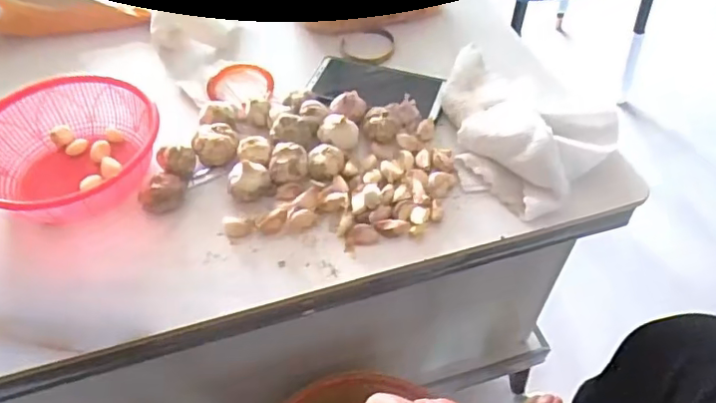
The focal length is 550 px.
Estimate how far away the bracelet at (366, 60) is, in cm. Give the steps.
Opposite edges: (339, 46), (395, 46)
Actual span ≈ 6.9 cm
Span in the image = 395 − 339 = 56 px
Distance = focal length × actual span / span in the image = 550 × 6.9 / 56 = 67.8 cm
